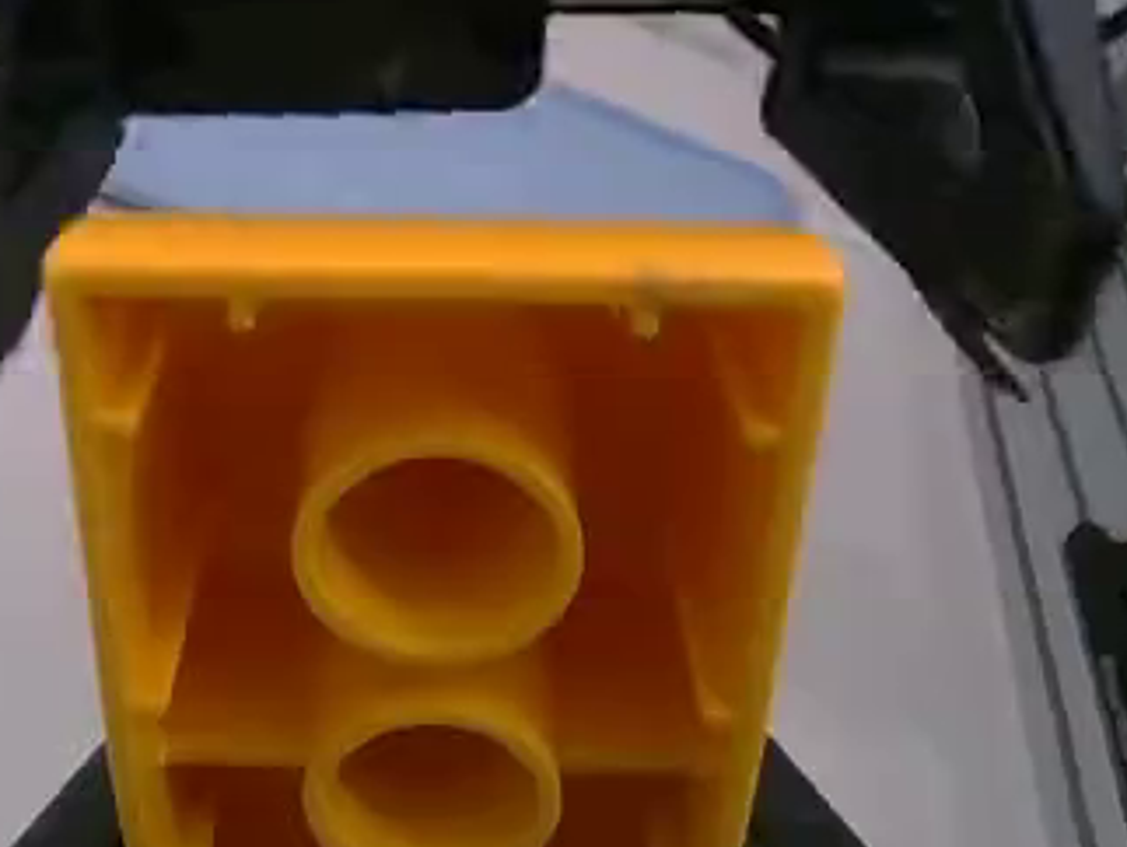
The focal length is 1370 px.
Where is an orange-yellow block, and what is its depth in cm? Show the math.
Position in the image: (439, 491)
Opposite edges: (99, 659), (775, 659)
Span in the image = 775 - 99 = 676 px
Actual span ≈ 3.2 cm
Depth = focal length · actual span / span in the image = 1370 · 3.2 / 676 = 6.5 cm
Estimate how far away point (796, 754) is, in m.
0.49
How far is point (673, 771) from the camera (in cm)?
6.9
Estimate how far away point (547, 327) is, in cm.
6.1
